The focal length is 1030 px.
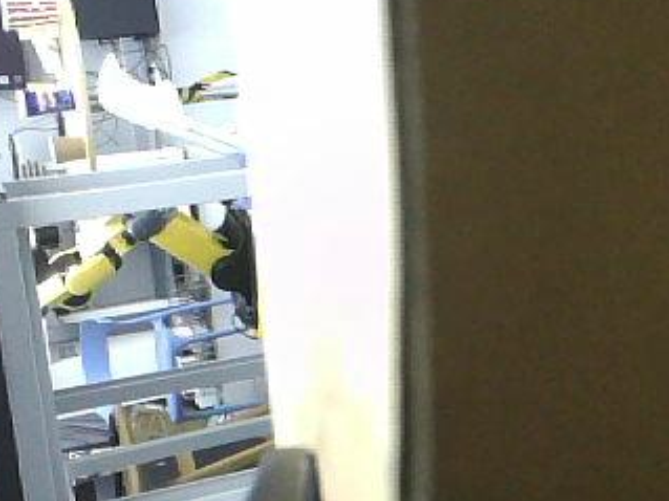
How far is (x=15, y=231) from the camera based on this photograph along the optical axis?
4.777ft

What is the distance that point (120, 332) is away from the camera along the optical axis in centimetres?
337.6

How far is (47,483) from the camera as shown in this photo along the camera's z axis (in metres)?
1.538

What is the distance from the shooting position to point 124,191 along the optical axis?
1.504 meters

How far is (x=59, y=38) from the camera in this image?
392.8 cm

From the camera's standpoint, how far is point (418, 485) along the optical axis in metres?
0.093
